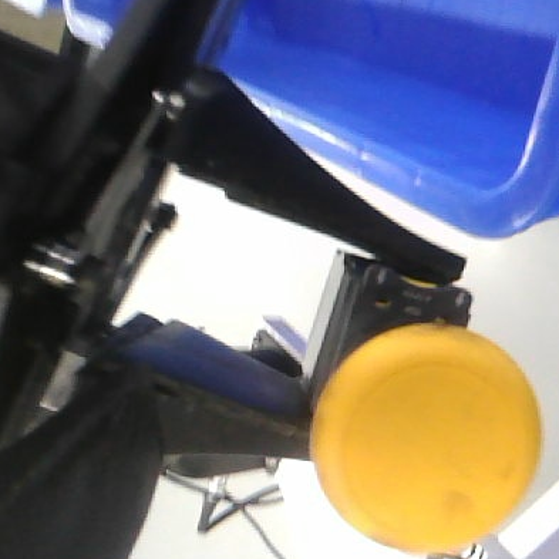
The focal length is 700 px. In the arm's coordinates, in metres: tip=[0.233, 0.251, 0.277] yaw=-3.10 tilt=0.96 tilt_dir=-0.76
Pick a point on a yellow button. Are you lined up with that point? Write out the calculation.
Yellow button: at (427, 438)
Going straight down, the gripper lands at: (393, 412)
Error right in the picture: about 0.002 m
Error up in the picture: about -0.004 m
Picture right, in the arm's axes = (cos(yaw), sin(yaw)) = (cos(-3.10), sin(-3.10)) = (-0.999, -0.042)
Picture up, in the arm's axes = (-sin(yaw), cos(yaw)) = (0.042, -0.999)
Move = error right * picture right + error up * picture up = 0.002 * (-0.999, -0.042) + (-0.004) * (0.042, -0.999) = (-0.002, 0.004) m
New position = tip + move = (0.233, 0.251) + (-0.002, 0.004) = (0.231, 0.255) m
Length of the move = sqrt((-0.002)^2 + 0.004^2) = 0.004 m
Lined up (within 0.02 m)? 0.004 < 0.02, so yes
